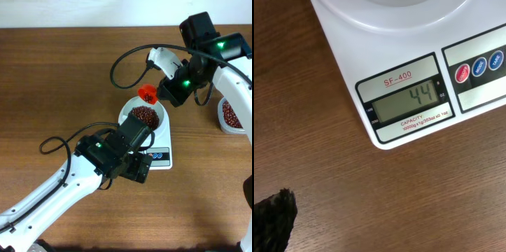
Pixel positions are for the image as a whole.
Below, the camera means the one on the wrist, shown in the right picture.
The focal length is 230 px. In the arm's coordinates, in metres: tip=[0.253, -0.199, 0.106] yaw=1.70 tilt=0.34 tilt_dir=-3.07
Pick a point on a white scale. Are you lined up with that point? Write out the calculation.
White scale: pixel (413, 105)
Spot straight below the gripper: (402, 148)
Gap right in the picture ≈ 0.008 m
Gap up in the picture ≈ 0.040 m
Picture right, in the arm's axes = (cos(yaw), sin(yaw)) = (cos(1.70), sin(1.70)) = (-0.129, 0.992)
Picture up, in the arm's axes = (-sin(yaw), cos(yaw)) = (-0.992, -0.129)
Move = gap right * picture right + gap up * picture up = 0.008 * (-0.129, 0.992) + 0.040 * (-0.992, -0.129) = (-0.041, 0.003) m
New position = tip + move = (0.253, -0.199) + (-0.041, 0.003) = (0.212, -0.196) m
Length of the move = sqrt((-0.041)^2 + 0.003^2) = 0.041 m
Lined up (within 0.02 m)? 0.041 >= 0.02, so no
